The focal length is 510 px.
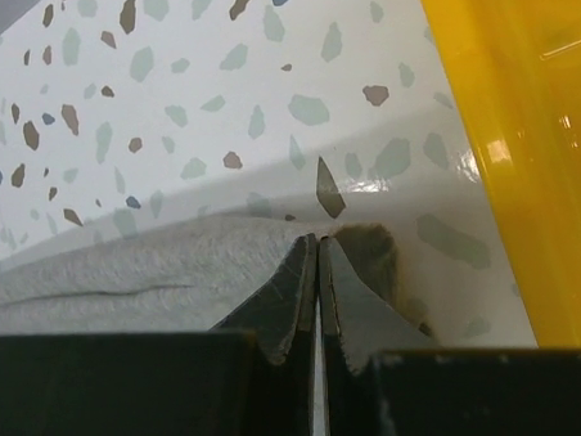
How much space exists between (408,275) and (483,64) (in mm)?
105

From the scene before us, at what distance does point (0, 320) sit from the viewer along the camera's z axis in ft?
1.155

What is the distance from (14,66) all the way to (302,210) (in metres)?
0.224

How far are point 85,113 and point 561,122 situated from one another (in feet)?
0.814

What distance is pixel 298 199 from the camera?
0.227 meters

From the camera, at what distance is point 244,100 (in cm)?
23.5

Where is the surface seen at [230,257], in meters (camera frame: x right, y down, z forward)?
(-0.028, 0.019, 0.245)

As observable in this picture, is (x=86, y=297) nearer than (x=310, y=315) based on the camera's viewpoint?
No

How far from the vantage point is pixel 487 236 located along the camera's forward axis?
0.612ft

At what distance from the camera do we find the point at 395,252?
0.679ft

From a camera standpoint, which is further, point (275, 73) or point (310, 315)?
point (275, 73)

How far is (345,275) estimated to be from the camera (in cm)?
11.0

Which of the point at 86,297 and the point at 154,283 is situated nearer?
the point at 154,283

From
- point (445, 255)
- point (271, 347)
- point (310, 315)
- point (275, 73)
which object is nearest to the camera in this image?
point (271, 347)

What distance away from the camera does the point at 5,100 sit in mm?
333

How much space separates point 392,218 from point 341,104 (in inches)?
2.04

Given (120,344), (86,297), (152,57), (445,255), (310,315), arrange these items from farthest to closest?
(86,297) → (152,57) → (445,255) → (310,315) → (120,344)

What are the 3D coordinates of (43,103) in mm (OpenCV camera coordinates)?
(-151, -70, 313)

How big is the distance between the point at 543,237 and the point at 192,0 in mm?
198

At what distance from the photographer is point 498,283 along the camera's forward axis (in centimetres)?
18.7

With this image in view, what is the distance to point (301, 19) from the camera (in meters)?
0.214

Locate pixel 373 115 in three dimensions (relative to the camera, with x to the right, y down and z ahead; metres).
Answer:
(0.034, -0.042, 0.203)
